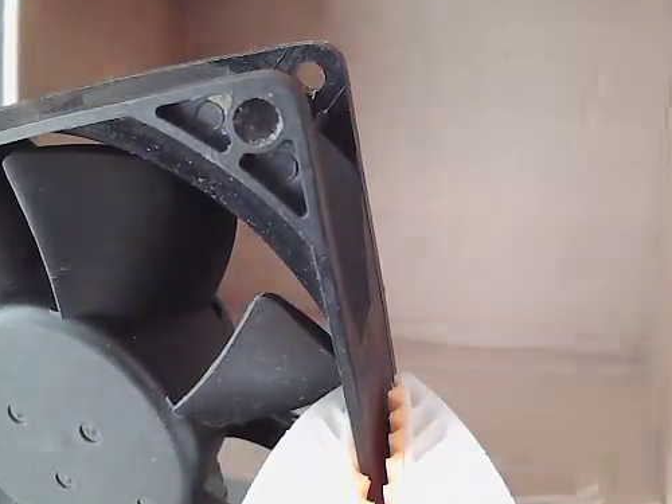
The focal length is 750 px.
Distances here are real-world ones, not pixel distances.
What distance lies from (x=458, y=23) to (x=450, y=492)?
157 mm

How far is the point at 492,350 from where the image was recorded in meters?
0.25

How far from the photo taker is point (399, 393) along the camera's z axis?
0.459 feet

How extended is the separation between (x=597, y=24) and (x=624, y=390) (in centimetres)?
11.7

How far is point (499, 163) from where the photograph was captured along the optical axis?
230mm

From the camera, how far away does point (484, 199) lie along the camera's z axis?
234mm

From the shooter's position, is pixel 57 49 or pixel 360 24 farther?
pixel 360 24

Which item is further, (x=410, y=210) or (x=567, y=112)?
(x=410, y=210)

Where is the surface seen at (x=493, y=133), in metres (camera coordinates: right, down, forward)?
(0.050, -0.038, 0.228)

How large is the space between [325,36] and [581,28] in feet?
0.28

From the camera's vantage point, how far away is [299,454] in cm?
12.5

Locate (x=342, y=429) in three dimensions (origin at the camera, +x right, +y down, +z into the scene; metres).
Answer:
(0.001, 0.032, 0.131)

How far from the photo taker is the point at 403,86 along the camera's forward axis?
0.768ft

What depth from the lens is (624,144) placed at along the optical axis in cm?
21.4

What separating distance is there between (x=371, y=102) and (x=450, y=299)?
0.230ft

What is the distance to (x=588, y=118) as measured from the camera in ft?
0.71

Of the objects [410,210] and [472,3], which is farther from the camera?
[410,210]
